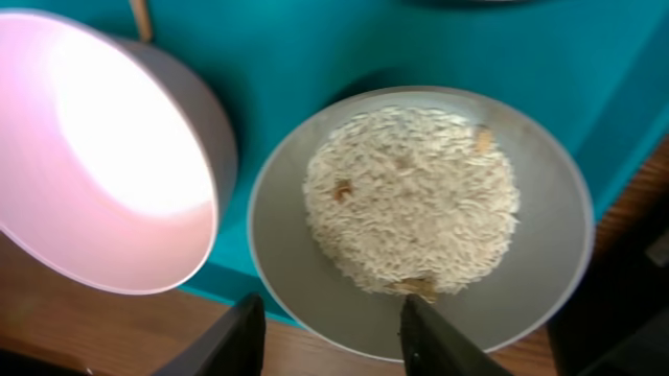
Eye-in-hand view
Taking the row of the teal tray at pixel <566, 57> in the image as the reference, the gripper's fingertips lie below it.
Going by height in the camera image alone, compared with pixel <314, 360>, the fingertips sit higher.
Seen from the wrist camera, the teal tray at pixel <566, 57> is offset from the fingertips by 9.1 centimetres to the right.
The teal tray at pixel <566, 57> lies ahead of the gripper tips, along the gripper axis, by 6.9 centimetres.
